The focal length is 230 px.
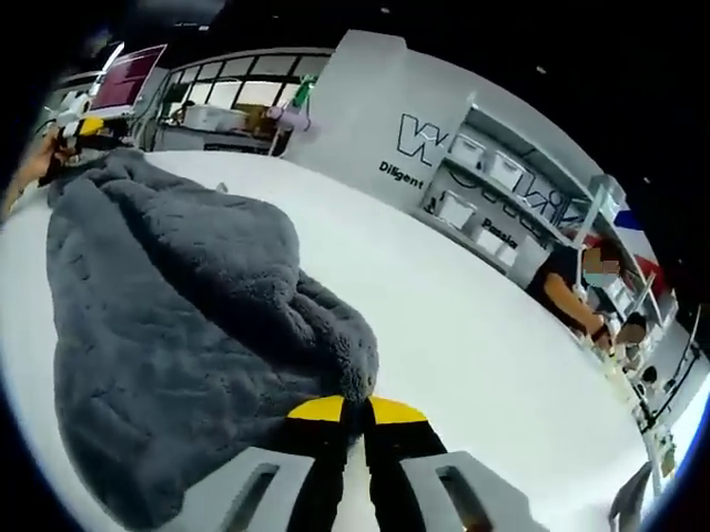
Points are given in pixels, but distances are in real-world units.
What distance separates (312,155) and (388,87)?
1.229m

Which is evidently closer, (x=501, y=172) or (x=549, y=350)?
(x=549, y=350)

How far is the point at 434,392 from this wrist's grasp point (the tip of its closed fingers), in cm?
8.5

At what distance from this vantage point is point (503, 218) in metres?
2.171

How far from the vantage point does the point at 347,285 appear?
26.9cm

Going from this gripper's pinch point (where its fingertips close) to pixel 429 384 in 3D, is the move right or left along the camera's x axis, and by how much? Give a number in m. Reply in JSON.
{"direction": "right", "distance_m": 0.053}

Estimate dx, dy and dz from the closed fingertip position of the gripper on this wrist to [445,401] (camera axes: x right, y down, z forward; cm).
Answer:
(6.5, 4.5, 4.8)

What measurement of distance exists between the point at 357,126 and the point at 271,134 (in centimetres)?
99.3

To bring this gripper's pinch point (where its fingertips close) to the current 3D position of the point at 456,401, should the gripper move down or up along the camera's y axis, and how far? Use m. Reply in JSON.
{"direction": "down", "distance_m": 0.049}

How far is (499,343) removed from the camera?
1.043ft

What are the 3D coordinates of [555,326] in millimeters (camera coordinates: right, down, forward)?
(763, 157, 656)

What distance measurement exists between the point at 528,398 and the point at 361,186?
2.648m

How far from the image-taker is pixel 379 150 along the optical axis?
2.294 m

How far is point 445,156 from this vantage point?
1617mm

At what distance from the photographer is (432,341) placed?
0.245m

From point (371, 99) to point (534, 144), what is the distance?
177.0cm

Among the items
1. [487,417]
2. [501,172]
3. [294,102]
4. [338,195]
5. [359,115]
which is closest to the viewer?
[487,417]

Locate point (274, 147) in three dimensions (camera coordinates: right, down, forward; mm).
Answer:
(-925, -1544, 2178)

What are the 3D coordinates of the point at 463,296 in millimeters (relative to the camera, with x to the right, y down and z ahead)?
(201, 20, 414)

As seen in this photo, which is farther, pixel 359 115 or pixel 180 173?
pixel 359 115

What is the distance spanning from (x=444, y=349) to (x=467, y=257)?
0.637 meters

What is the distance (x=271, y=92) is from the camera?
2.607m

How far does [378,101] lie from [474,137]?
1.116 m

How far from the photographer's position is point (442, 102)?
1865mm

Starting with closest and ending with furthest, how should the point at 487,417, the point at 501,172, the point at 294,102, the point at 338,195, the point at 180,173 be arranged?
the point at 487,417
the point at 180,173
the point at 338,195
the point at 501,172
the point at 294,102

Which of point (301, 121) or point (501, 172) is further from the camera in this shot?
point (301, 121)

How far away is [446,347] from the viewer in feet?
0.811
